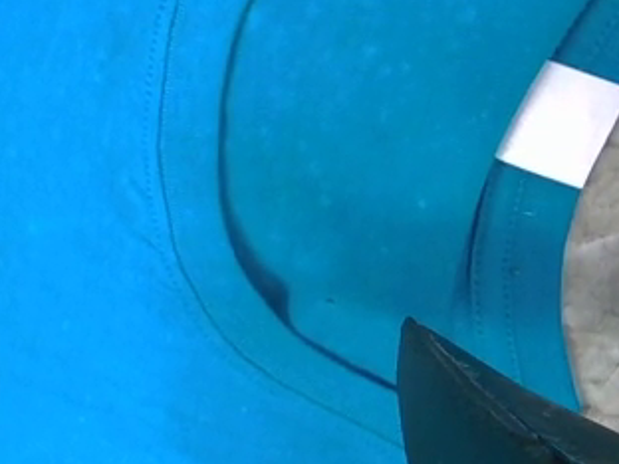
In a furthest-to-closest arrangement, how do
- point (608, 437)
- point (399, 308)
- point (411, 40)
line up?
point (399, 308) → point (411, 40) → point (608, 437)

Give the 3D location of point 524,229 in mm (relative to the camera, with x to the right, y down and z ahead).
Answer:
(54, -1, 204)

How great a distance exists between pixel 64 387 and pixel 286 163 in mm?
98

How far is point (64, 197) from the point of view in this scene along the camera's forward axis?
21.2 cm

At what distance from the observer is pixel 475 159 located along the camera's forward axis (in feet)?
0.650

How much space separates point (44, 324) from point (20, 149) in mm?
53

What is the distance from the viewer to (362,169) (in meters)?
0.203

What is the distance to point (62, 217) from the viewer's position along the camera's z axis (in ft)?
0.702

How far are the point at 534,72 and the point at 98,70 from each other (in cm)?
10.8

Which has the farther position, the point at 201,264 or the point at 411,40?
the point at 201,264

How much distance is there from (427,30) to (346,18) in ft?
0.064

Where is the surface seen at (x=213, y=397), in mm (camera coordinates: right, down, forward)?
(-28, 49, 226)

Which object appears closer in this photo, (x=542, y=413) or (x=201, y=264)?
(x=542, y=413)

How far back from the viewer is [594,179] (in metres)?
0.202

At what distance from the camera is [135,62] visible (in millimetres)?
199

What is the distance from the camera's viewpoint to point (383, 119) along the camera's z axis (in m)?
0.199

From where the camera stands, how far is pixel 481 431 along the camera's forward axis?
0.101 m

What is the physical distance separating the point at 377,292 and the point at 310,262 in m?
0.020

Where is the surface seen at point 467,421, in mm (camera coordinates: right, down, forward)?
(21, 25, 107)

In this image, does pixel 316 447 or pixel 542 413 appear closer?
pixel 542 413

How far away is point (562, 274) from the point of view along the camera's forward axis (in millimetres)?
209

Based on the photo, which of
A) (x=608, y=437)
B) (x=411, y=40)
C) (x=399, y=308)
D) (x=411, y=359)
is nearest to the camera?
(x=608, y=437)

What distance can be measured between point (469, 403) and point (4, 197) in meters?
0.155
